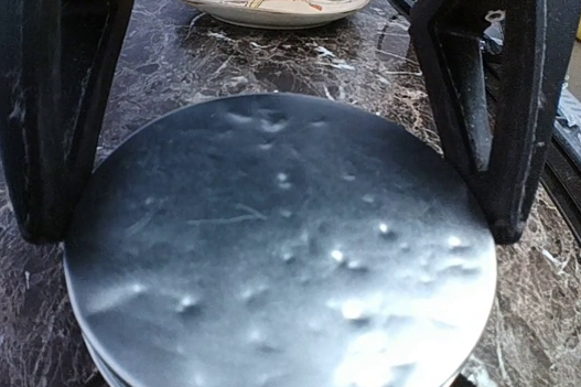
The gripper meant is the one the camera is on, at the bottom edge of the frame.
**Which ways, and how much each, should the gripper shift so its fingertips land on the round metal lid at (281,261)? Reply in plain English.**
Estimate: 0.0 cm to the right, 4.9 cm up and 1.4 cm back.

